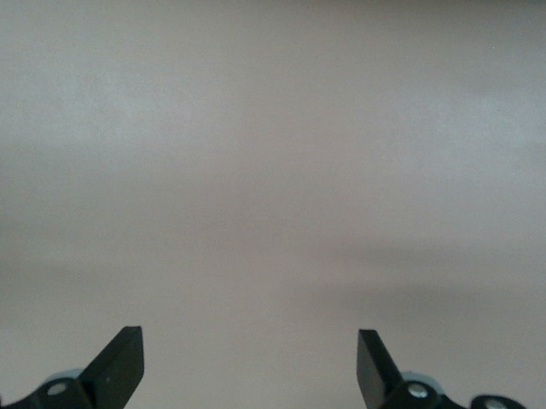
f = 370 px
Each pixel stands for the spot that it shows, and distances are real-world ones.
[INFO] distance from the spot at pixel <206, 281> to the spot at pixel <228, 110>: 10.2 in
[INFO] true distance the spot at pixel <383, 18> to the spot at pixel <252, 295>: 18.0 in
[INFO] camera depth of the spot at pixel <173, 253>: 22.0 in
[INFO] the spot at pixel <486, 252> depth (from camera): 22.4 in
[INFO] the spot at pixel <425, 241> observed depth: 22.2 in
[INFO] distance camera to the spot at pixel <228, 110>: 21.1 in
